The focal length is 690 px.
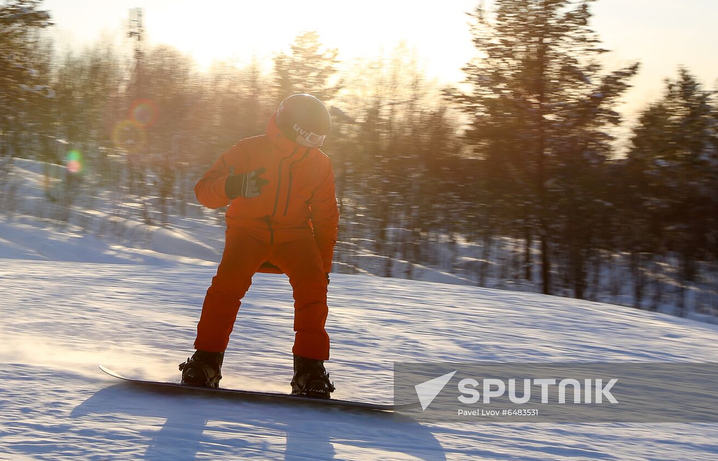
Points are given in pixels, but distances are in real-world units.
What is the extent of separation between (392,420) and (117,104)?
22328 mm

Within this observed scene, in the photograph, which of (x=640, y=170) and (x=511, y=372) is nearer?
(x=511, y=372)

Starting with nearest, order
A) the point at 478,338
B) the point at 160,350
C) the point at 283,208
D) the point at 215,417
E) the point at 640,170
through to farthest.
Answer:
the point at 215,417, the point at 283,208, the point at 160,350, the point at 478,338, the point at 640,170

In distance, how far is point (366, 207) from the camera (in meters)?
15.5

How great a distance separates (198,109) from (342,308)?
56.1 ft

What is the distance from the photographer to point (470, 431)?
2834 mm

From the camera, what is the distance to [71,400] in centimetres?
275

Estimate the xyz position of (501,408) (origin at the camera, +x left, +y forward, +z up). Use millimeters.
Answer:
(-671, 3247, -841)

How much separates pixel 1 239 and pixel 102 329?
7.42 m

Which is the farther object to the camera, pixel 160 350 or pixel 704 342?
pixel 704 342

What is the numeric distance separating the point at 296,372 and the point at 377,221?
12159 mm

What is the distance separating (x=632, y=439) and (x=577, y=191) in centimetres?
1167

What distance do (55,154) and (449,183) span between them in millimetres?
11312

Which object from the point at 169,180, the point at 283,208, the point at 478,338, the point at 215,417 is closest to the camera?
the point at 215,417

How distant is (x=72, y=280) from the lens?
6483 mm

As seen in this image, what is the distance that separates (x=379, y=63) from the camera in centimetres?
1993

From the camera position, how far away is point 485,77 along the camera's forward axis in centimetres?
1432

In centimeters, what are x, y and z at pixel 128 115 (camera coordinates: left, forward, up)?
(754, 2263, 376)

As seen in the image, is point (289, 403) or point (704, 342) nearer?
point (289, 403)

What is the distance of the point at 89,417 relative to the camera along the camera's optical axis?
256 cm

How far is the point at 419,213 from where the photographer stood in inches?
597

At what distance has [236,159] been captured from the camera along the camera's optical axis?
130 inches

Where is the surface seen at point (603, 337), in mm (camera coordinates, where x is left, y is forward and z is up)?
(-1951, 5474, -849)
